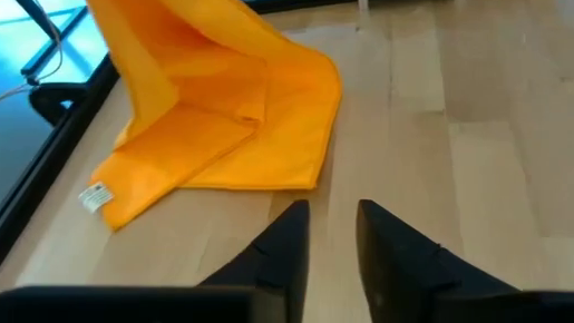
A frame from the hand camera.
- Quick one: depth of the point at (509,304) in millimeters? A rough figure will do. Number only.
= 36
- I'm wondering how far the point at (483,254) is from the point at (254,257). Give it in millimeters. A rough figure will do. Number only.
= 208
- depth of the point at (483,254)
Give it in millimeters. A rough figure will do. Number only.
= 225
- depth of the point at (254,257)
Give it in millimeters. A rough figure will do. Number only.
= 70
- What's the range from the camera to the point at (438,79) in millimeters? A rough figure will do. Number only.
= 322
